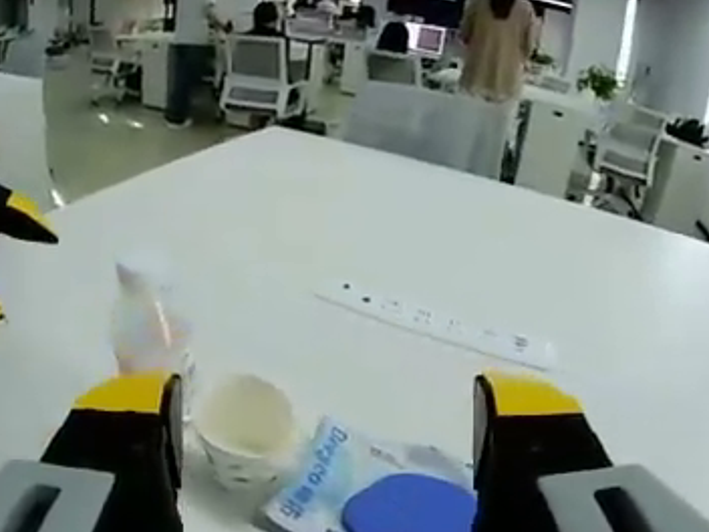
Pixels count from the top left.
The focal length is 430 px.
Query: Which one is closer to the lens, the spot at pixel 101,148 or the spot at pixel 226,258, in this image? Answer in a sentence.
Result: Of the spot at pixel 101,148 and the spot at pixel 226,258, the shallower in depth is the spot at pixel 226,258.
Query: Camera distance of the spot at pixel 452,134 in meters? Roughly is fine. Answer in a sentence.
Result: The spot at pixel 452,134 sits 1.1 m from the camera.
Query: Camera-wise, the spot at pixel 85,121 or the spot at pixel 387,109, which is closer? Answer in a sentence.
Result: The nearer to the camera, of the spot at pixel 85,121 and the spot at pixel 387,109, is the spot at pixel 387,109.
Query: how far away is the spot at pixel 121,37 from the camera in this shot
(in meters) Roughly is fine. Answer in a sentence.
Result: Looking through the camera, the spot at pixel 121,37 is about 3.7 m away.
Query: If you stretched a string from the spot at pixel 121,37 straight to the spot at pixel 101,148, how long would it be in meters? Roughly is fine. Answer in a sentence.
Result: The Euclidean distance from the spot at pixel 121,37 to the spot at pixel 101,148 measures 1.9 m.
Query: Give the depth of the spot at pixel 403,15 relative to the camera. (in meters) Roughly is fine. Answer in a sentence.
Result: The estimated depth of the spot at pixel 403,15 from the camera is 2.9 m.
